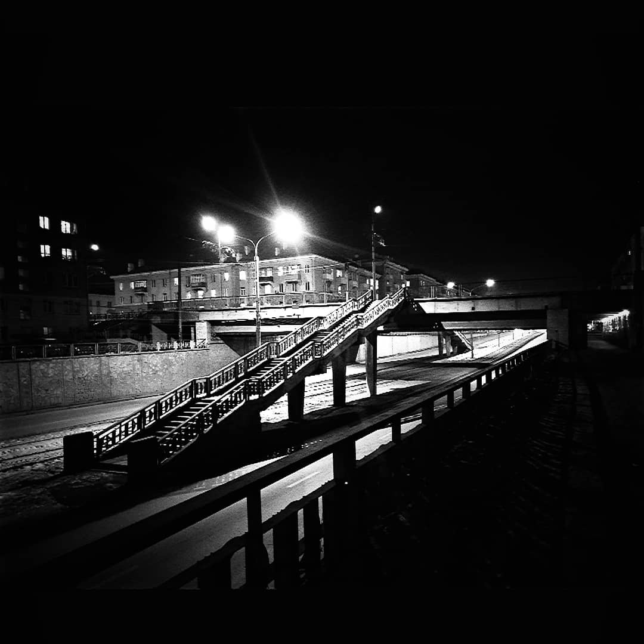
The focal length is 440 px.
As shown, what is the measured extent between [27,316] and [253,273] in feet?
91.6

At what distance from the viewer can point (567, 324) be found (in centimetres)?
3381

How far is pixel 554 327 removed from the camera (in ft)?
113

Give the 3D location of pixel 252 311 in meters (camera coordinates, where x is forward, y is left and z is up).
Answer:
(42.53, 6.75, 1.01)

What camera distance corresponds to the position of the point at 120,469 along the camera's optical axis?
14141 millimetres

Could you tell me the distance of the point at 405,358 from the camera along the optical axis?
186ft

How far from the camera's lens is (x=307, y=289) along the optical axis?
202ft

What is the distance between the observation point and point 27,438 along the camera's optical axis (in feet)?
63.3

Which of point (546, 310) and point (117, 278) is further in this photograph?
point (117, 278)

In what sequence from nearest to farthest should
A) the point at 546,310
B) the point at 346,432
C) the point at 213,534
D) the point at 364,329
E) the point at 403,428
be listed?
the point at 346,432, the point at 213,534, the point at 403,428, the point at 364,329, the point at 546,310

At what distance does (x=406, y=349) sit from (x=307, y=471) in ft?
165

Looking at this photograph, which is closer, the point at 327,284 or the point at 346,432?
the point at 346,432

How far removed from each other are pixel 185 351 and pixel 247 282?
28550mm

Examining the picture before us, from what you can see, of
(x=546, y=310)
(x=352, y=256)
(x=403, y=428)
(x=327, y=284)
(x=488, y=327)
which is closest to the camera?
(x=403, y=428)

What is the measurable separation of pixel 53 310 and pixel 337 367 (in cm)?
3532

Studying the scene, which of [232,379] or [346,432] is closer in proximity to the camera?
[346,432]

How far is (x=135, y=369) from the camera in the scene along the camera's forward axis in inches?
1253

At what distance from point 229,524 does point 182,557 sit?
64.2 inches

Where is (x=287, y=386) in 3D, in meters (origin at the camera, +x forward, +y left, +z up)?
(19.89, 1.59, -2.94)

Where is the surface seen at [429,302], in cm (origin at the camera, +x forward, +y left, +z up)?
(3753, -923, 171)

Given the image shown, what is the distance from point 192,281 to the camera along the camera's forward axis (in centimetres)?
6681

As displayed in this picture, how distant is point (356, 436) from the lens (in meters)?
3.90

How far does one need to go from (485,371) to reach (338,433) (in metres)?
7.36
